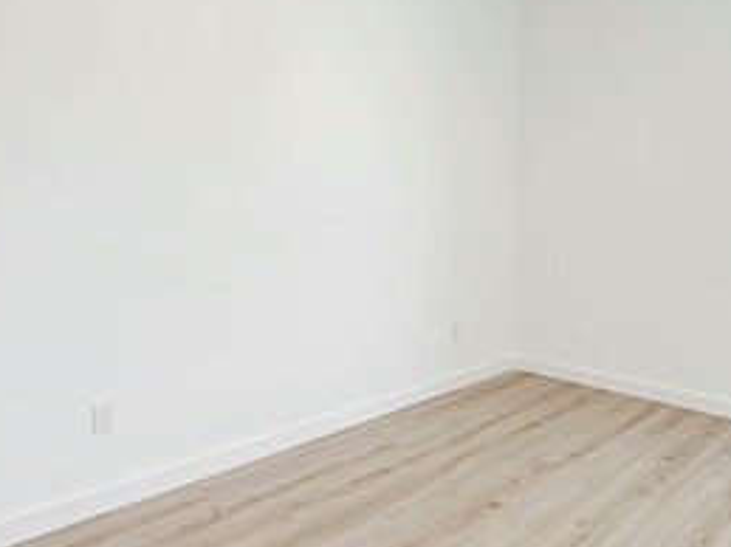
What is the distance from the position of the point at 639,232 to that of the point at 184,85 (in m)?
2.75

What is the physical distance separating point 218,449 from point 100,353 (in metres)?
0.73

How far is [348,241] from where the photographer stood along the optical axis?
3.76m

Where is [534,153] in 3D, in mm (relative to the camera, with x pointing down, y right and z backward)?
(-839, 1196, -4648)

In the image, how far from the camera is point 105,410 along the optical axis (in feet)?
9.59

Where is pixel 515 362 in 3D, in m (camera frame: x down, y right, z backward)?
(0.60, 1.08, -4.86)

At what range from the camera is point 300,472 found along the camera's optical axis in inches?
130

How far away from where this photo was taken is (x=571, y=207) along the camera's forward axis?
4469mm

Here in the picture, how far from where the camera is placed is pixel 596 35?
4191mm

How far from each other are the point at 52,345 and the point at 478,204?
2.67m

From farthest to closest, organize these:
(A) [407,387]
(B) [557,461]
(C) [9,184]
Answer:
(A) [407,387] → (B) [557,461] → (C) [9,184]

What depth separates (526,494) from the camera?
2986 millimetres

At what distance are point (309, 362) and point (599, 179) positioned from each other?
2.16 metres

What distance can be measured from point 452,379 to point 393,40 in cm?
210

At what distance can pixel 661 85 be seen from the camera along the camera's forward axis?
390 cm

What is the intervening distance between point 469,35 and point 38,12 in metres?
2.58

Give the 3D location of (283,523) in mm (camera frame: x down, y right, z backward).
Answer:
(930, -278, -2843)

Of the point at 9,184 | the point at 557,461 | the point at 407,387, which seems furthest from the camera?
the point at 407,387

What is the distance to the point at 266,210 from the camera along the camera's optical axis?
336 cm

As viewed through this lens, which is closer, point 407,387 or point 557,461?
point 557,461

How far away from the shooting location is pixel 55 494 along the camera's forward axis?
2.85 m

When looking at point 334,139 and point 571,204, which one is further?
point 571,204

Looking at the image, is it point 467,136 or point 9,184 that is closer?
point 9,184
